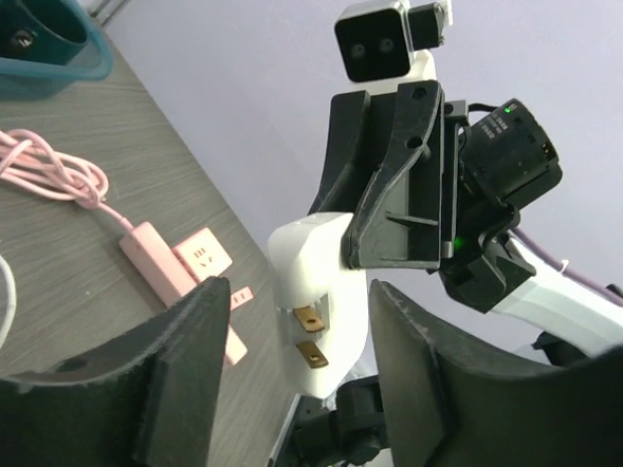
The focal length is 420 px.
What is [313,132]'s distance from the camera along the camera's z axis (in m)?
0.742

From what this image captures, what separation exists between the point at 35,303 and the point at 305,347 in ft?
1.105

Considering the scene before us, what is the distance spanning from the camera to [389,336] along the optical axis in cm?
11.5

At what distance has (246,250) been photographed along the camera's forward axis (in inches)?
28.97

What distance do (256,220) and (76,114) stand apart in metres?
0.359

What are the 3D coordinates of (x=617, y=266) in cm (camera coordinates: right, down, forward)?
(51.1, 5.6, 69.1)

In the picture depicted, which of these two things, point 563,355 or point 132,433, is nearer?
point 132,433

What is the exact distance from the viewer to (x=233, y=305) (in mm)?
506

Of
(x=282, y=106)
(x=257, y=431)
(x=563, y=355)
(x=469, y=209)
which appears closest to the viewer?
(x=469, y=209)

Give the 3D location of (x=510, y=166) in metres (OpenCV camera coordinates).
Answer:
(0.135, -0.045, 0.281)

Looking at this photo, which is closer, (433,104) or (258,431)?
(433,104)

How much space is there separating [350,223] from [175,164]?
0.587 m

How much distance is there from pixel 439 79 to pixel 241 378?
0.551 metres

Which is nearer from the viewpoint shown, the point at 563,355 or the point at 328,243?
the point at 328,243

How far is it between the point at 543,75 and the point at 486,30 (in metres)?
0.113

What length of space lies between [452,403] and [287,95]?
0.722 m

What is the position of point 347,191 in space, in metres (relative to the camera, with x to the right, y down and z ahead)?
(0.018, -0.021, 0.209)

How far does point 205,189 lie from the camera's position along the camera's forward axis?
0.729m

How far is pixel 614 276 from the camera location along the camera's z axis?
69.5 cm

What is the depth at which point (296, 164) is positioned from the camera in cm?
76.4

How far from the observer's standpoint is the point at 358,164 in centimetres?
22.0

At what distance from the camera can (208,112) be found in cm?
77.4

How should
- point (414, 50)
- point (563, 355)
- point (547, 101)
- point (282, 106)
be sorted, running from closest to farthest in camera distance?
point (414, 50) < point (563, 355) < point (547, 101) < point (282, 106)
